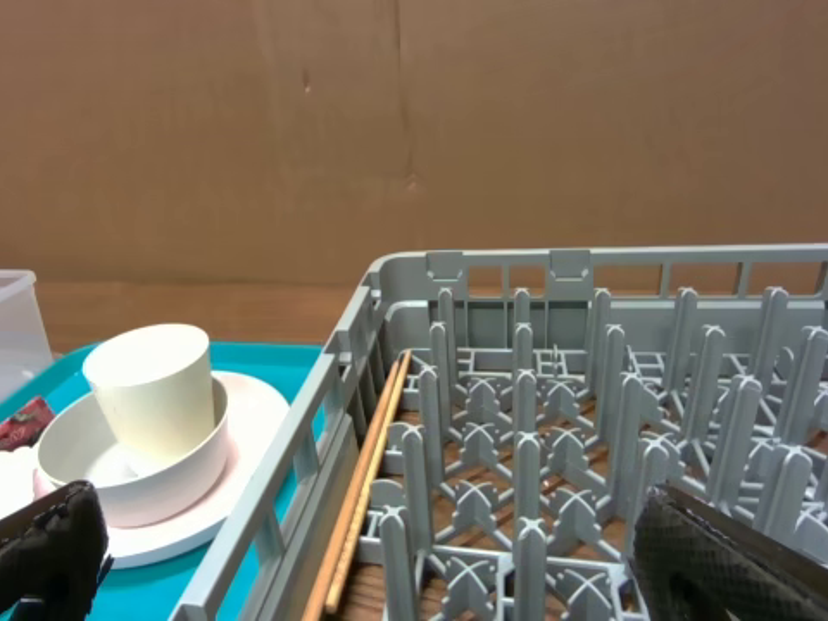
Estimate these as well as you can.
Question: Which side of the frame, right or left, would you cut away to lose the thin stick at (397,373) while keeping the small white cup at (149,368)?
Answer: right

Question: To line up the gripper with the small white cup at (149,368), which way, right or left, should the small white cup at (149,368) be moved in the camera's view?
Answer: right

